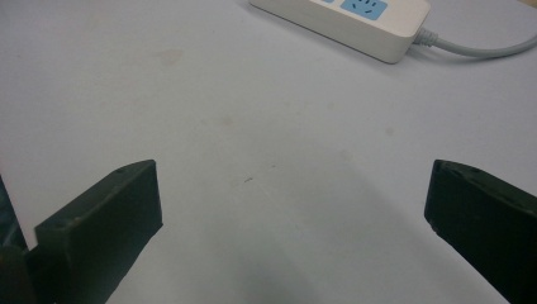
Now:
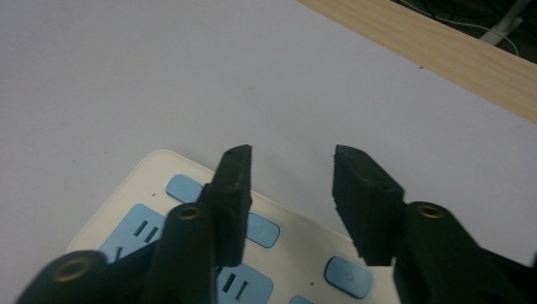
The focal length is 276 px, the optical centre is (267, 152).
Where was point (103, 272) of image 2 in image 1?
on the gripper
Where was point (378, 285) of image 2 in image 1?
out of view
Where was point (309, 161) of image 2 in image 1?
out of view
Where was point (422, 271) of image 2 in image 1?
on the gripper
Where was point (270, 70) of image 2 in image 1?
out of view
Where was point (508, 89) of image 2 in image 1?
out of view
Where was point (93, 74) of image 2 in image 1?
out of view
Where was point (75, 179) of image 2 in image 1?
out of view
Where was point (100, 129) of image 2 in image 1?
out of view
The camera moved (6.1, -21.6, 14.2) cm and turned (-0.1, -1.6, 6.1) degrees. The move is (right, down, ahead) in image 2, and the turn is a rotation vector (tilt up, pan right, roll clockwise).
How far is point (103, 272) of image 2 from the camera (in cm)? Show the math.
Match in image 1: it moves with the camera, so can't triangulate
Depth ≈ 5.8 cm
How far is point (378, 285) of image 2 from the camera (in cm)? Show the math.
Match in image 1: out of view, so can't triangulate
Depth ≈ 11.1 cm
